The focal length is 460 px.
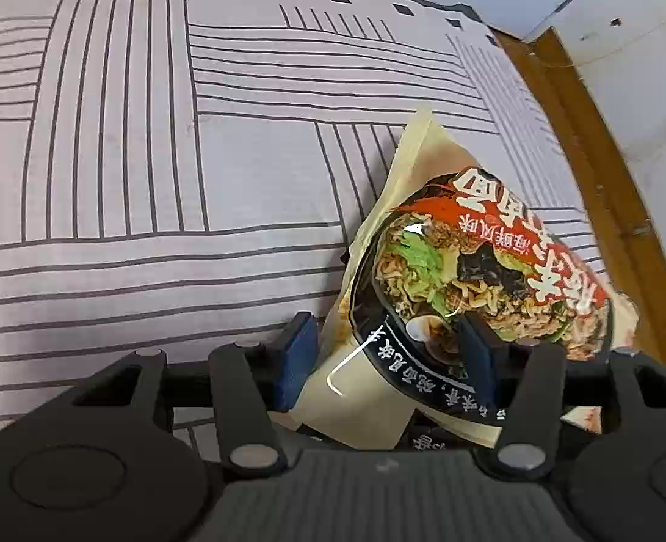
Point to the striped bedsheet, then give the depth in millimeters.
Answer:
(104, 146), 167 millimeters

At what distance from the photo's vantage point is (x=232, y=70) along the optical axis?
0.688 ft

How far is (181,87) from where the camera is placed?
193 millimetres

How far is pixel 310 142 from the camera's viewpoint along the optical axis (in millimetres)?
212

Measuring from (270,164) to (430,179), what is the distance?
0.07 meters

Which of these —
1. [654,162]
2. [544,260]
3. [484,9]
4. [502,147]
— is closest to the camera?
[544,260]

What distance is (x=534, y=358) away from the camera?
91 mm

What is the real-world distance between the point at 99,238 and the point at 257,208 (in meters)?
0.07

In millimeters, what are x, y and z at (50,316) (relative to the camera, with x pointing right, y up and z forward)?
(-99, -19, 138)

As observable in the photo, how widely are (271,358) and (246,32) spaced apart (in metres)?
0.20

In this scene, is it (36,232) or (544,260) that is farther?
(544,260)

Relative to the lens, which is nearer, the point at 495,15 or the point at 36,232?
the point at 36,232

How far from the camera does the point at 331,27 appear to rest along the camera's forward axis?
25.6cm

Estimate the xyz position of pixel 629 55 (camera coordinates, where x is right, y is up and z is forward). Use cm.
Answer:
(90.3, 64.5, 107.0)

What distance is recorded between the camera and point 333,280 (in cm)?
19.0

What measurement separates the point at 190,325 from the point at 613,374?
0.14 meters

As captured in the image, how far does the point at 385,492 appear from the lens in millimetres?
58

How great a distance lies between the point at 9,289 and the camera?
0.13m
